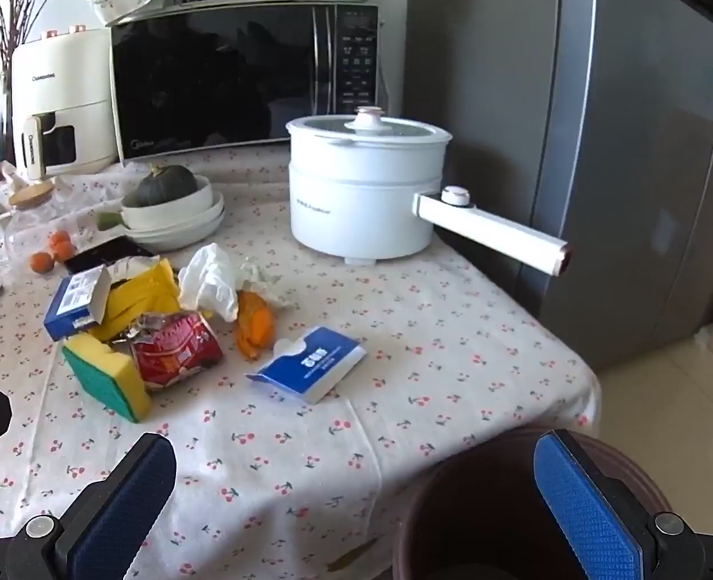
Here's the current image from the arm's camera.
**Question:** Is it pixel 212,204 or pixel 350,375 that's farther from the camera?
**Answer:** pixel 212,204

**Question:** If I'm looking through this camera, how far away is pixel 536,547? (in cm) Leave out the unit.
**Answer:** 42.0

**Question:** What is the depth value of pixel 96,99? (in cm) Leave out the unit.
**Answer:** 61.8

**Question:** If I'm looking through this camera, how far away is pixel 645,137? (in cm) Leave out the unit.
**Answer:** 50.8

